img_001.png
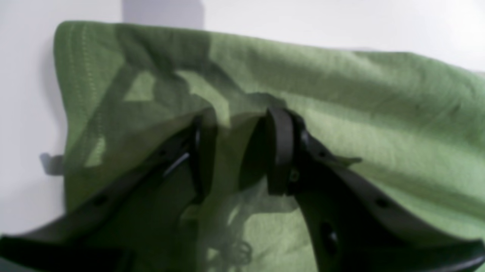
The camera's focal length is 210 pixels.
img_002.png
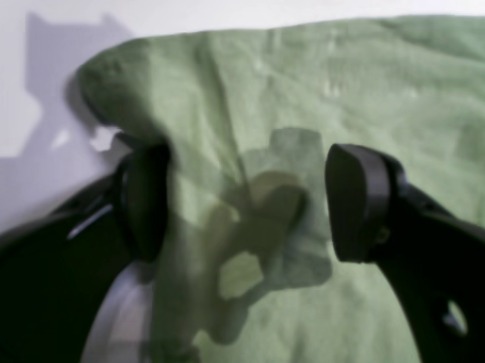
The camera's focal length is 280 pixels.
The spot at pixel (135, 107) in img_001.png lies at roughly 10.8 centimeters from the camera.
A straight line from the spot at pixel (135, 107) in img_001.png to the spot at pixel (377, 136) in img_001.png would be 14.1 centimeters long.
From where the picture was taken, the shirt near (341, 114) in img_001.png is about 12.5 centimeters away.
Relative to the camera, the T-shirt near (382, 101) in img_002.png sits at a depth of 13.9 centimeters.
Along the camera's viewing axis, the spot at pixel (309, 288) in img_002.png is 12.3 centimeters out.
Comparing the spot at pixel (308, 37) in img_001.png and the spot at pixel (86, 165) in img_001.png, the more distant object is the spot at pixel (308, 37) in img_001.png.
